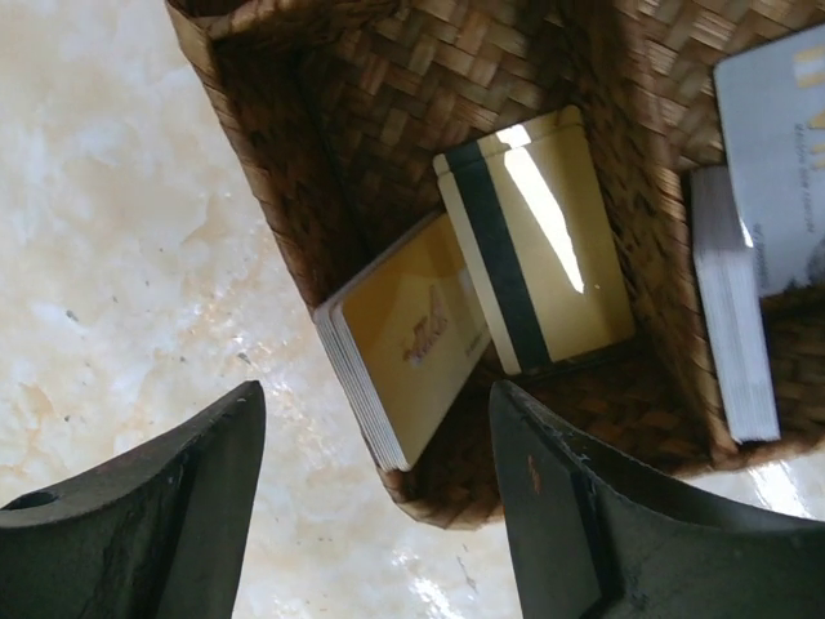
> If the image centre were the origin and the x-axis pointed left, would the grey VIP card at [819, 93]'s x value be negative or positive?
negative
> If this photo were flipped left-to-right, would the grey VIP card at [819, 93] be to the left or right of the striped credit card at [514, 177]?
left
